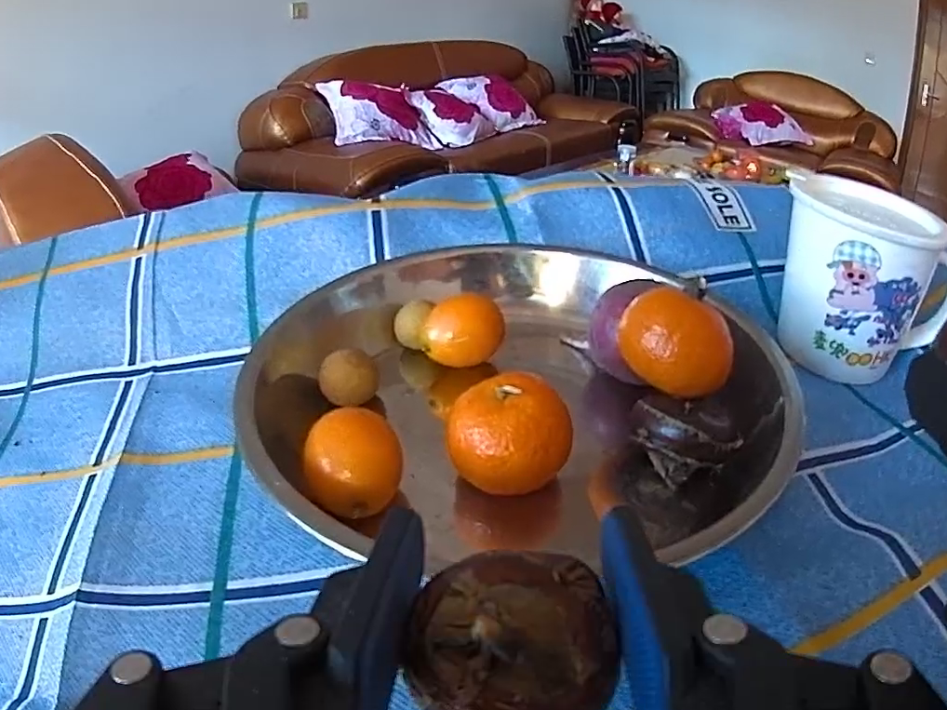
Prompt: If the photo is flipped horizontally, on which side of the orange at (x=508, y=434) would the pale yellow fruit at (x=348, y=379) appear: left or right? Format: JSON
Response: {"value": "right"}

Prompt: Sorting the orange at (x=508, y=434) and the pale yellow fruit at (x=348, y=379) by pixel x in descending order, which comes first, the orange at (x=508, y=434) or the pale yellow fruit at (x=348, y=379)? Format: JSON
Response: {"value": "the orange"}

